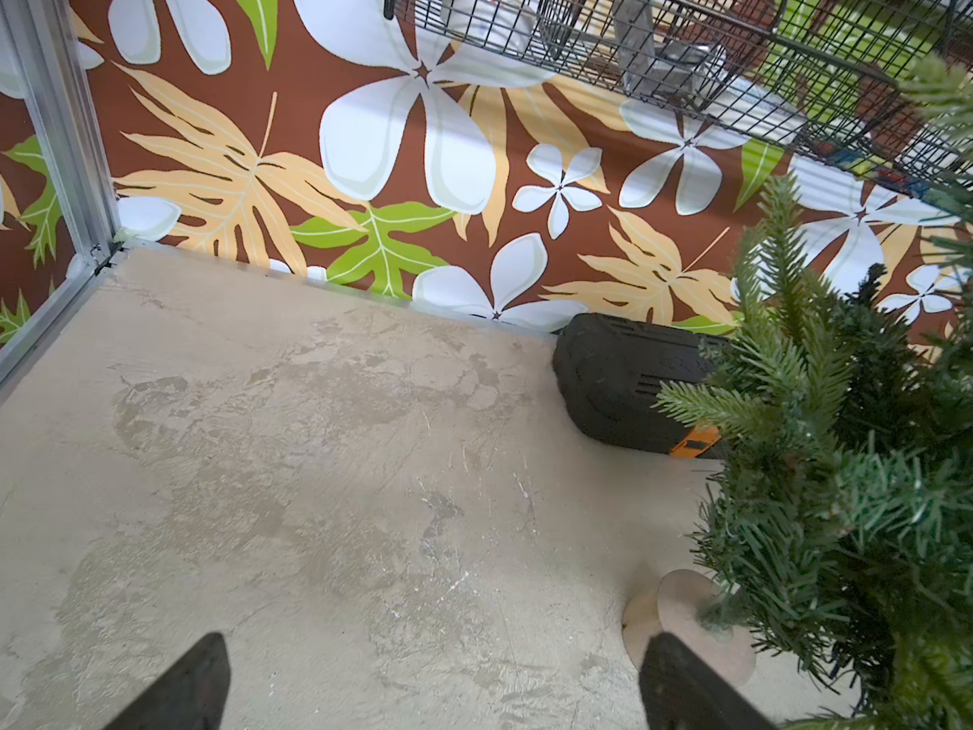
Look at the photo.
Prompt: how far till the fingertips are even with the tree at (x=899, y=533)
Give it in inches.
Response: 2.3 inches in the pointing direction.

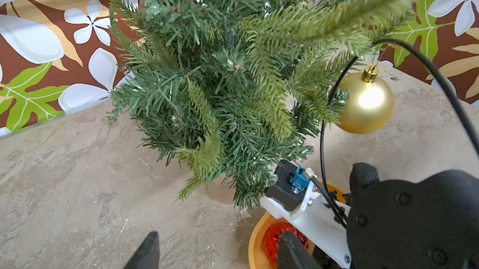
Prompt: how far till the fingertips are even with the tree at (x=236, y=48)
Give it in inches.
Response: 4.9 inches in the pointing direction.

